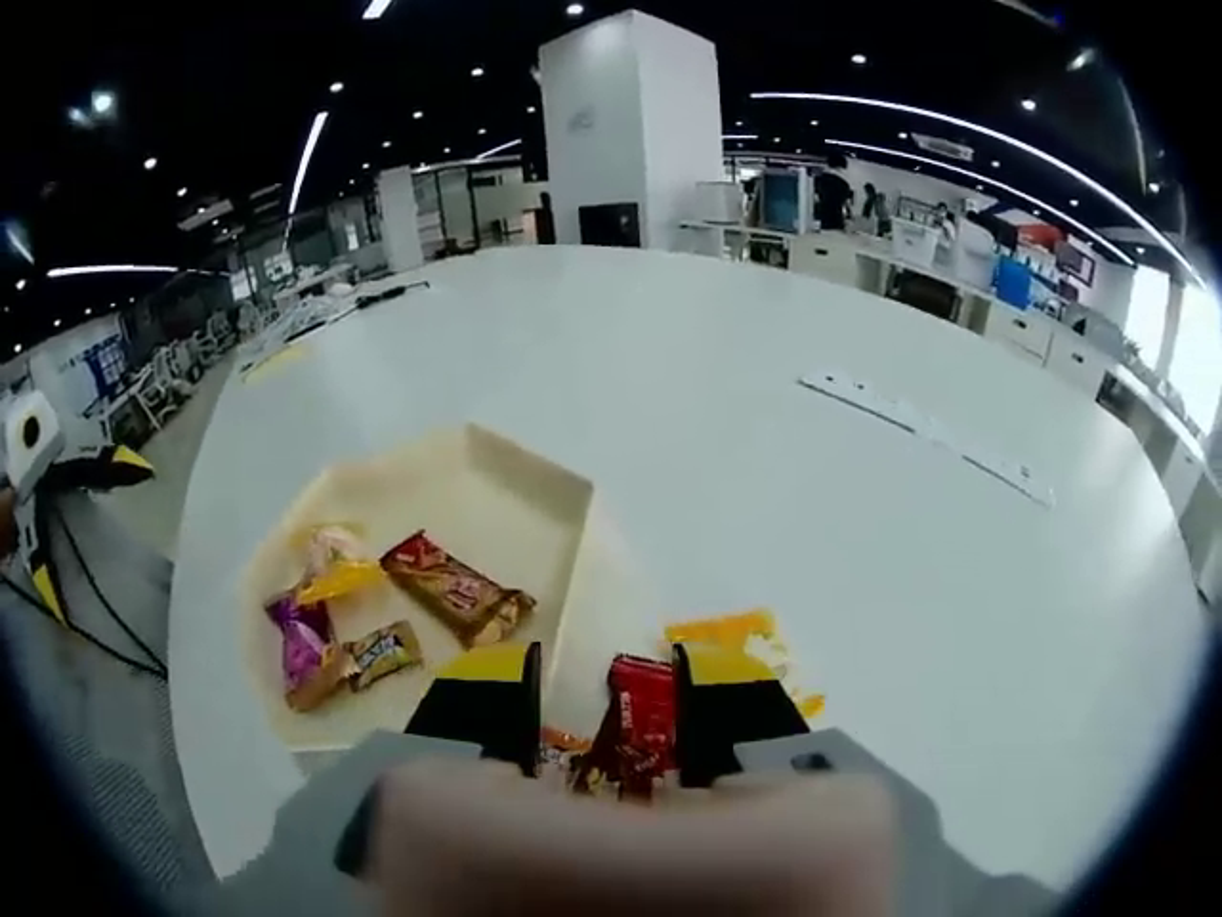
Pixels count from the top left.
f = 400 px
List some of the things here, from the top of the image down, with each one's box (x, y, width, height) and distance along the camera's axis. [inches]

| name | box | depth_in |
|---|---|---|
| white pillar | [378, 166, 46, 107] | 185.1 |
| white cabinet | [674, 222, 52, 36] | 101.7 |
| white cabinet | [789, 231, 70, 56] | 66.2 |
| beige tray | [242, 426, 380, 327] | 8.7 |
| yellow candy wrapper | [294, 523, 90, 81] | 6.8 |
| brown candy bar | [382, 531, 155, 117] | 6.4 |
| purple candy | [265, 590, 69, 102] | 5.5 |
| brown candy bar | [344, 621, 80, 71] | 5.9 |

